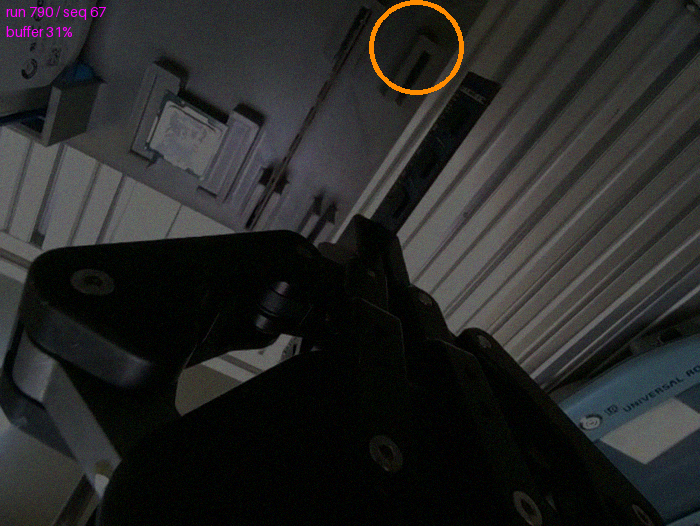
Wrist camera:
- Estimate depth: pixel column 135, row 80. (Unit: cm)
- 24.0 centimetres.
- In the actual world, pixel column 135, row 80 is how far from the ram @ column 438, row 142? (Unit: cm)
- 18.7 centimetres.
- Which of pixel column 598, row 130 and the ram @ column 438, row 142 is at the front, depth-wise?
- The ram @ column 438, row 142.
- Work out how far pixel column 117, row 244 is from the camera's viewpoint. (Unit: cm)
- 8.0 centimetres.
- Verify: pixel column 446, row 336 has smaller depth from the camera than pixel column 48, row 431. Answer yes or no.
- No.
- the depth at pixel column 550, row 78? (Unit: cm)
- 24.4 centimetres.
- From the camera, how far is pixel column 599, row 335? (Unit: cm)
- 33.4 centimetres.
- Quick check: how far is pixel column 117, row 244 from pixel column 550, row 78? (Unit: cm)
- 24.9 centimetres.
